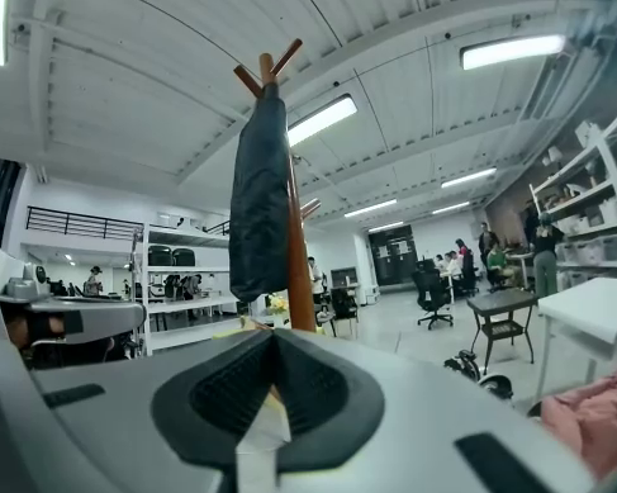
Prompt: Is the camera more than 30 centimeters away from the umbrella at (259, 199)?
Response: No.

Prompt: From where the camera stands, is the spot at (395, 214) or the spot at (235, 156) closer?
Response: The spot at (235, 156).

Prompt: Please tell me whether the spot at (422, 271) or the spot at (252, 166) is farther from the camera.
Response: The spot at (422, 271).

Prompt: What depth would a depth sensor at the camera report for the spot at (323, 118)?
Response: 143.2 centimeters.

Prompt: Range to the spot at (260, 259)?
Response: 17.3 centimeters.

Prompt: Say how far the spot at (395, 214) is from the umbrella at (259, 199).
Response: 554.5 centimeters.

